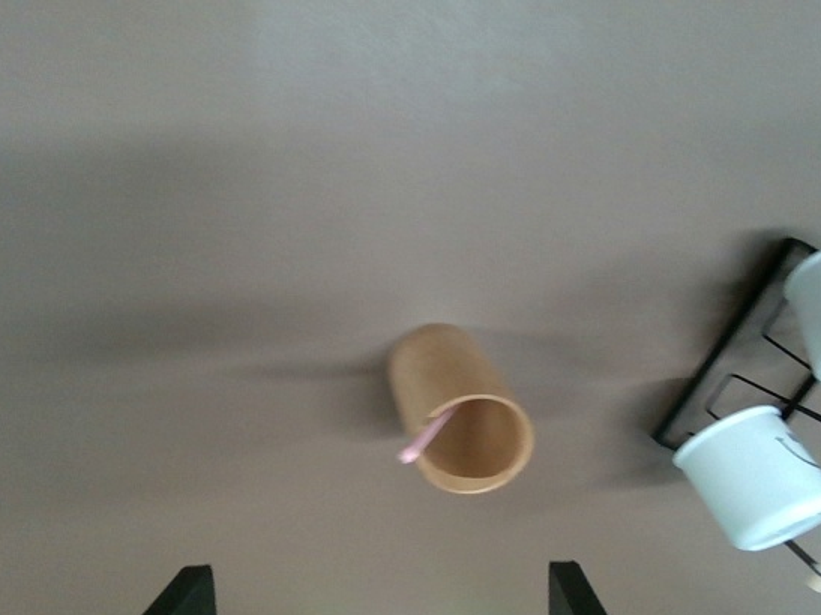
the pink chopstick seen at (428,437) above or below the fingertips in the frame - Above.
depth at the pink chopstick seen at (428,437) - 36.9 centimeters.
